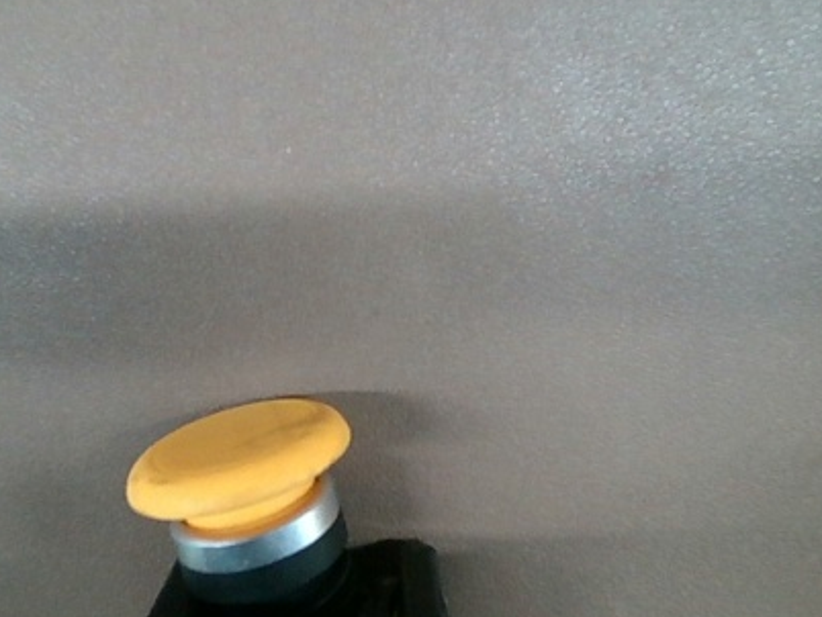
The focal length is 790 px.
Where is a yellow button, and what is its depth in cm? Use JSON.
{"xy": [238, 468], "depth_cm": 12.7}
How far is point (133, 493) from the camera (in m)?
0.13
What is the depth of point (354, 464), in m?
0.15
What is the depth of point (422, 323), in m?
0.15
